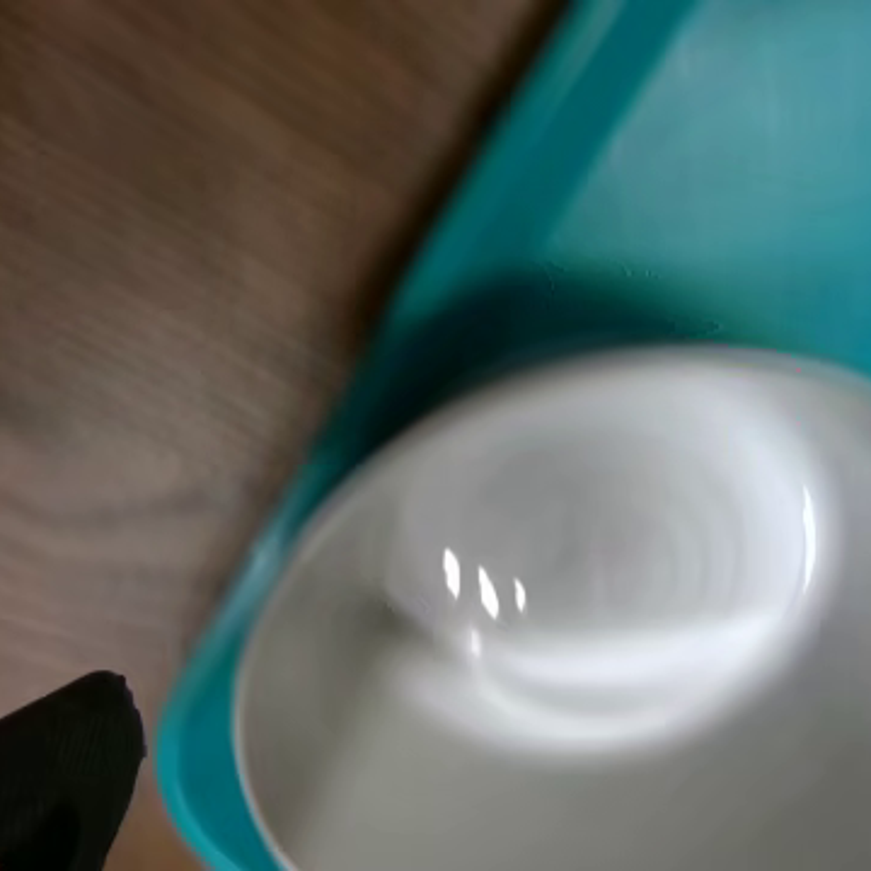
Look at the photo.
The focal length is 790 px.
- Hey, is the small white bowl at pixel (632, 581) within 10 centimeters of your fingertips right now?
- Yep.
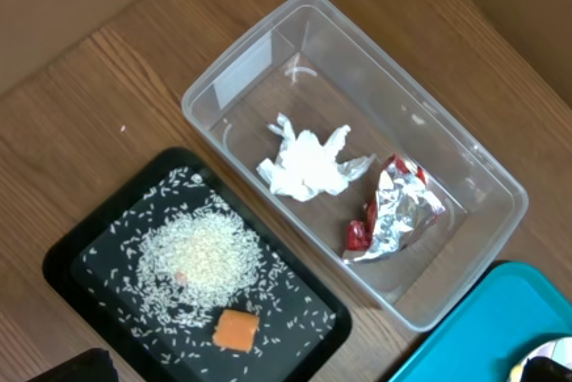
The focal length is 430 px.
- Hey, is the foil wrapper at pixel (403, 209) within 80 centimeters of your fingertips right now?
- Yep.
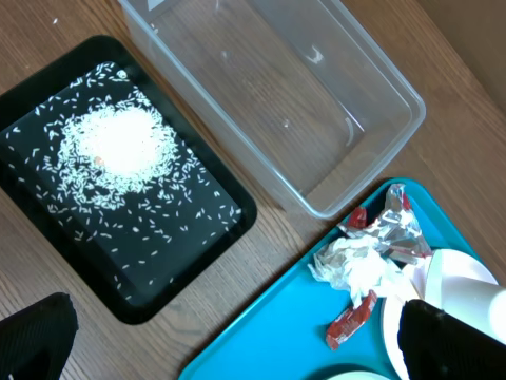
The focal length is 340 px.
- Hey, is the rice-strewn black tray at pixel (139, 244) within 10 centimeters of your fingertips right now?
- Nope.
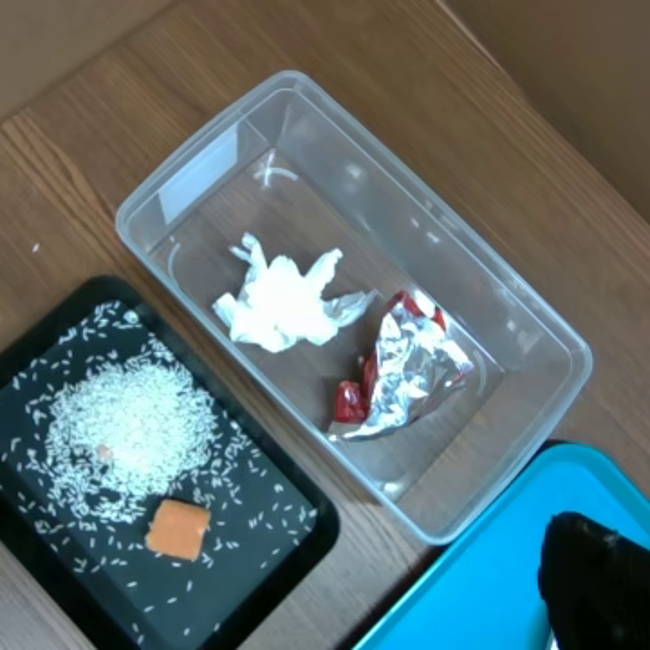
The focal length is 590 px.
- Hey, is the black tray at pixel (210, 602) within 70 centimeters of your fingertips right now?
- Yep.
